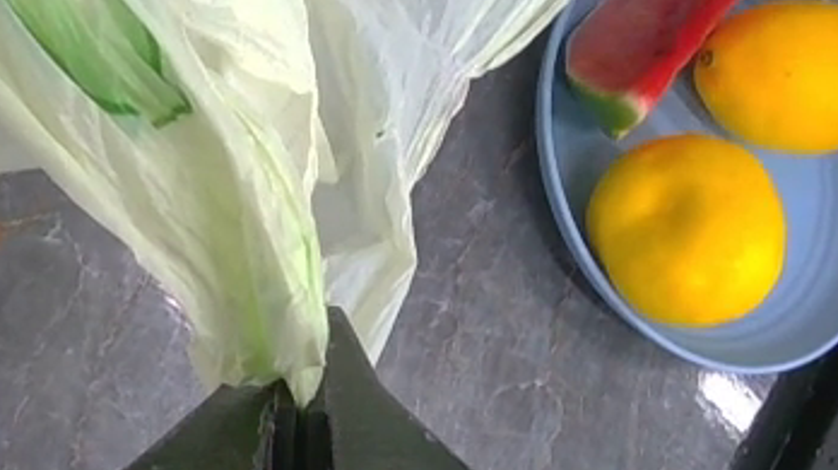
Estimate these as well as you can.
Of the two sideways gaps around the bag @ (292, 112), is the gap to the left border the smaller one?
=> Yes
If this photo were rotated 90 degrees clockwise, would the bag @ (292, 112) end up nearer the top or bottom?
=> Top
